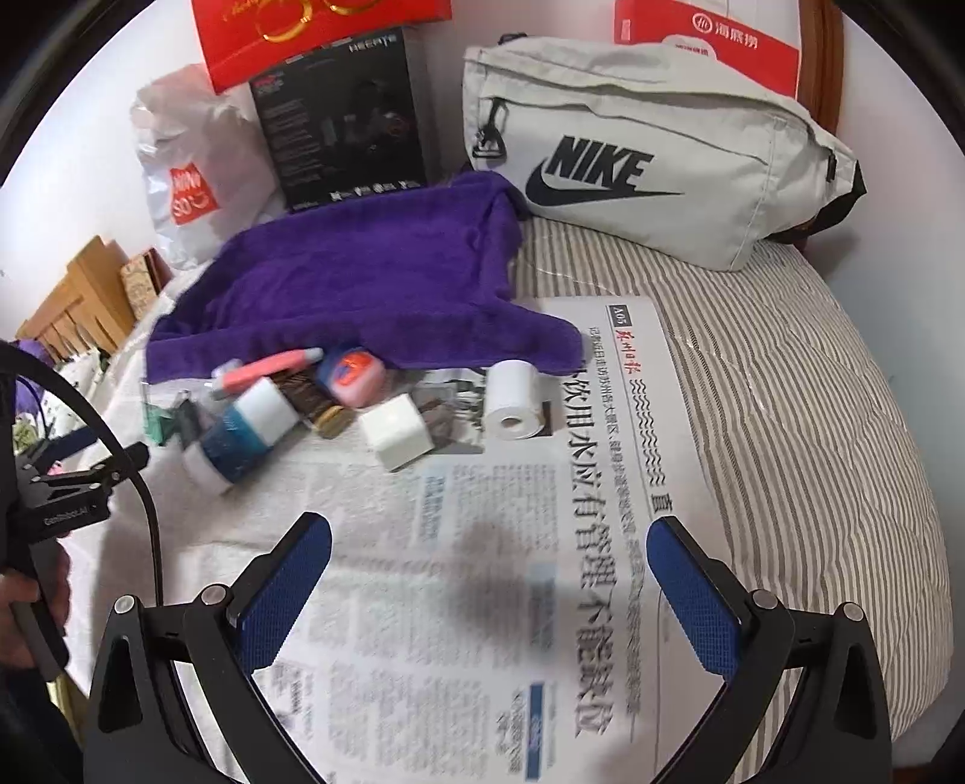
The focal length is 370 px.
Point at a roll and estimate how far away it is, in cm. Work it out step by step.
Location: (514, 406)
Opposite edges: (507, 361), (515, 439)
Apparent size = √((515 - 507)² + (439 - 361)²) = 78 px
Real size ≈ 4.0 cm
Depth = focal length · real size / apparent size = 370 · 4.0 / 78 = 19.0 cm
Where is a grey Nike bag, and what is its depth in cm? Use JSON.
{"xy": [655, 145], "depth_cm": 22.2}
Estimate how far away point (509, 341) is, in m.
0.205
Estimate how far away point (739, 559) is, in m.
0.141
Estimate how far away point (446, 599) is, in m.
0.143
